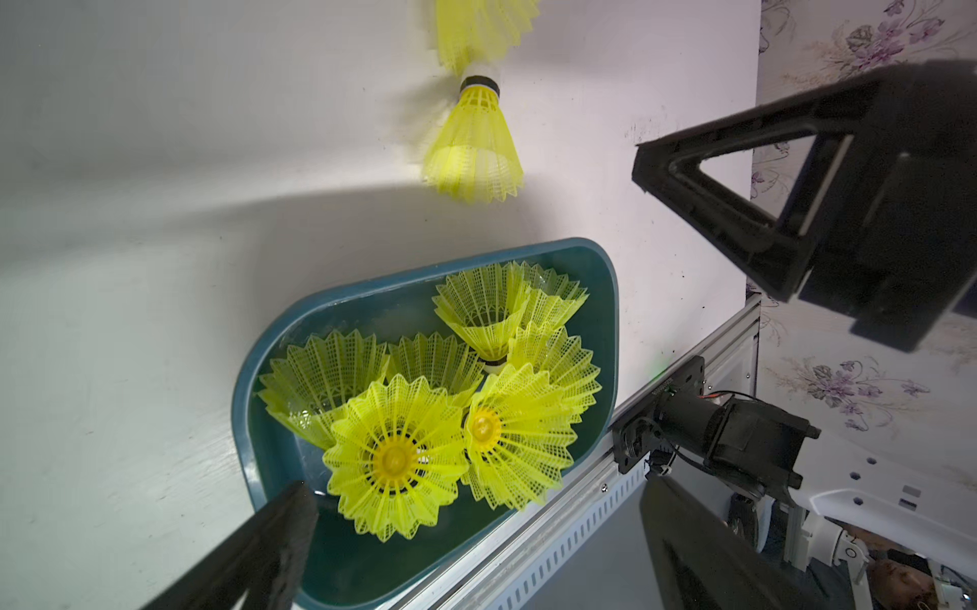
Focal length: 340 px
The dark teal storage box at (357, 570) - right of the hand or not? Yes or no? -> No
The shuttlecock at (473, 168): still ahead of the fingertips after they advance 0.3 meters in the direction they face? Yes or no? -> No
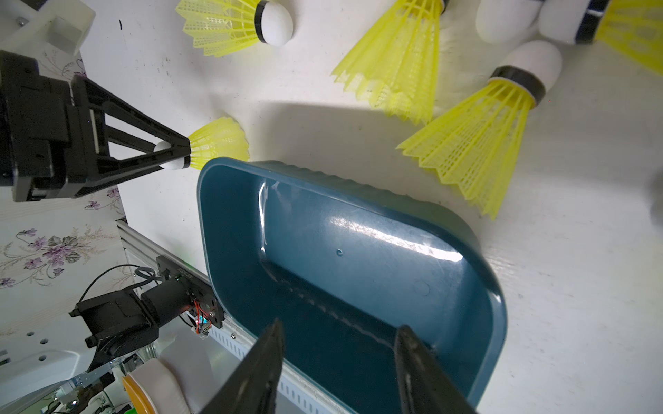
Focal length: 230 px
The yellow-green shuttlecock at (226, 25) - right of the hand or not? Yes or no? -> No
The yellow-green shuttlecock at (226, 25): still ahead of the fingertips after they advance 0.2 meters in the direction they face? Yes or no? -> No
